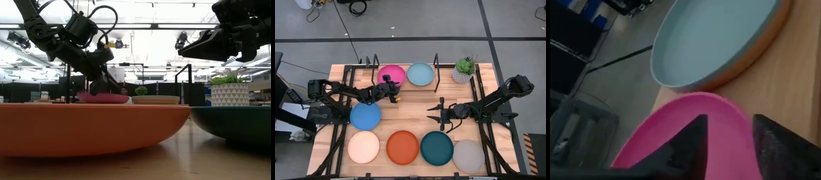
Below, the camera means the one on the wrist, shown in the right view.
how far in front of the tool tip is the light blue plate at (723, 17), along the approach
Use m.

Approx. 0.180 m

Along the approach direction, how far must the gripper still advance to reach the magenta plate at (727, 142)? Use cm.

Approx. 5.3 cm

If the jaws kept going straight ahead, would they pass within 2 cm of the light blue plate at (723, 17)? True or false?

False

